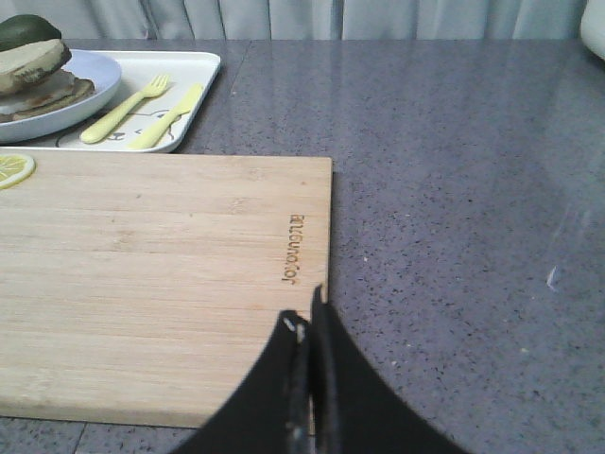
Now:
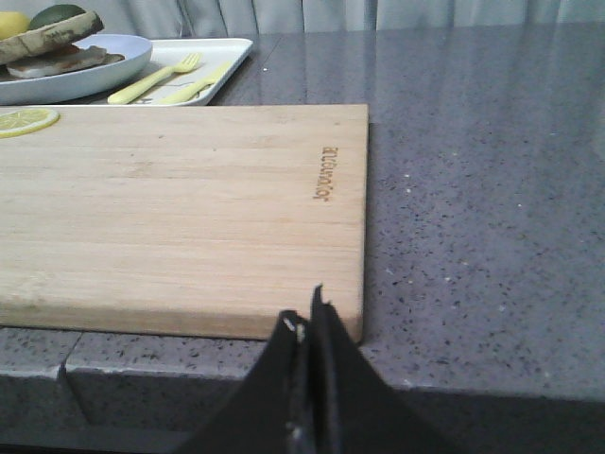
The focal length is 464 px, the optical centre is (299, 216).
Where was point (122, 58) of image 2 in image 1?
[91, 85]
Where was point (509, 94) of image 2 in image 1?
[460, 137]
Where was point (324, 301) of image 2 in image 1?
hidden
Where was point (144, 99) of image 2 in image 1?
[116, 134]
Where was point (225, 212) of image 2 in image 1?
[204, 296]
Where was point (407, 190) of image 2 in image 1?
[365, 259]
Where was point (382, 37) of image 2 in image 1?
[347, 51]
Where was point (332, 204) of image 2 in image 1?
[299, 288]
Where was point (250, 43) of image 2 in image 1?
[218, 58]
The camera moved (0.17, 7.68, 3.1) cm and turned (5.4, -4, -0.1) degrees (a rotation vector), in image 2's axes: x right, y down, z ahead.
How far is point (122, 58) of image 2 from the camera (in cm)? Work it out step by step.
In image 1: (91, 85)
Lens distortion: small
Corrected for the turn = (91, 85) rotated by (-5.4, 4, 0.1) degrees = (133, 134)
Parallax in y = 134 − 58 = 76 px
Pixels from centre = 134 − 216 = -82 px
Depth = (focal length × move down − pixels from centre × move ahead) ÷ parallax = (464 × 7.68 − (-82) × 3.1) ÷ 76 = (3563.52 − (-254.2)) ÷ 76 = 3817.72 ÷ 76 = 50.2 cm
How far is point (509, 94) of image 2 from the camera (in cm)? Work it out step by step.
In image 1: (460, 137)
Lens distortion: small
Corrected for the turn = (460, 137) rotated by (-5.4, 4, 0.1) degrees = (495, 180)
Parallax in y = 180 − 94 = 86 px
Pixels from centre = 180 − 216 = -36 px
Depth = (focal length × move down − pixels from centre × move ahead) ÷ parallax = (464 × 7.68 − (-36) × 3.1) ÷ 86 = (3563.52 − (-111.6)) ÷ 86 = 3675.12 ÷ 86 = 42.7 cm
